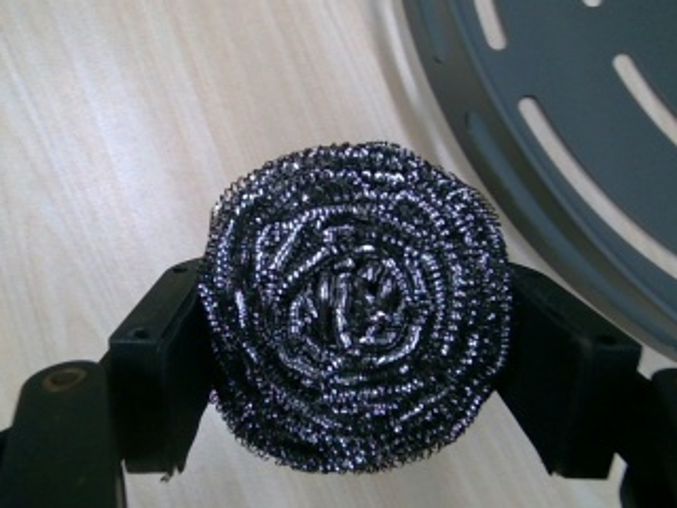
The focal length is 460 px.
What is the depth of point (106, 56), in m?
0.181
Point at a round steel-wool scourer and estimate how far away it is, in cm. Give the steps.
Pixel: (356, 282)
Edges: (333, 147), (384, 469)
Span in pixels = √((384 - 333)² + (469 - 147)²) = 326 px
Physical span ≈ 5.5 cm
Distance = focal length · physical span / span in pixels = 460 · 5.5 / 326 = 7.8 cm
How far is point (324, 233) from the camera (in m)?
0.075
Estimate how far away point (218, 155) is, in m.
0.180
